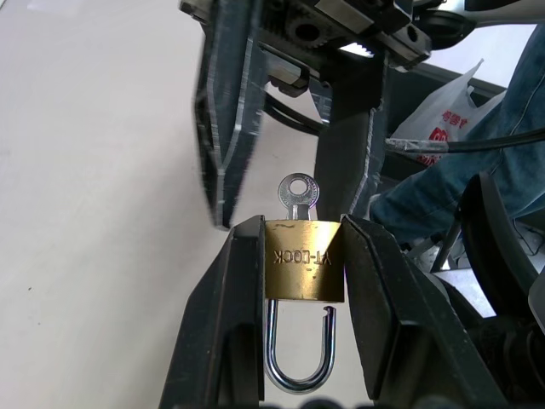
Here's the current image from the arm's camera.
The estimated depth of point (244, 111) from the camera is 9 cm.
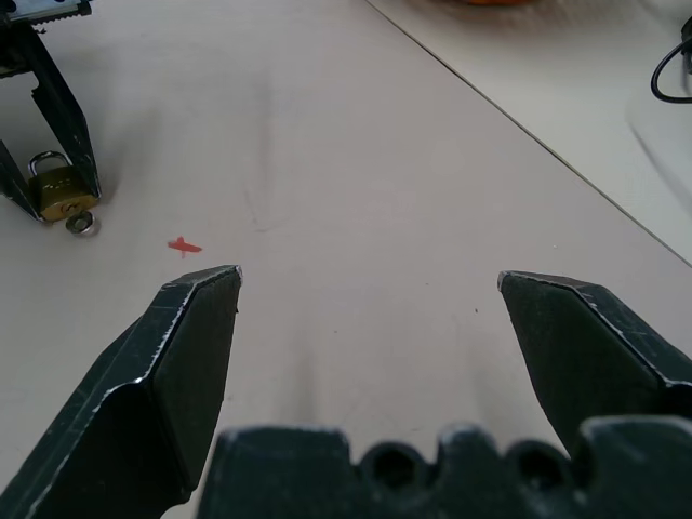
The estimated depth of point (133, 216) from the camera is 21 cm.
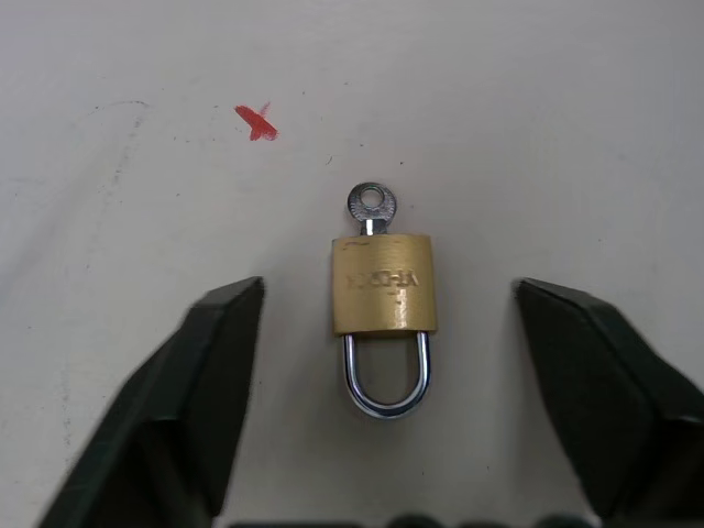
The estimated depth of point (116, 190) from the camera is 12 cm.
